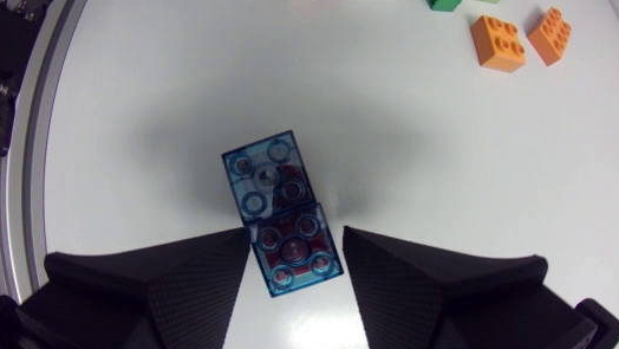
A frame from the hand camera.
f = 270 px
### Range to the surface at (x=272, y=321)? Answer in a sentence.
It's about 13.0cm away.

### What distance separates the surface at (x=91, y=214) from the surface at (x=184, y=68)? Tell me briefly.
Close to 11.2cm.

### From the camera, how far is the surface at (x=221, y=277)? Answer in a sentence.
I'd estimate 9.7cm.

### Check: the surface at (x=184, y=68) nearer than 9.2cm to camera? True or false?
False

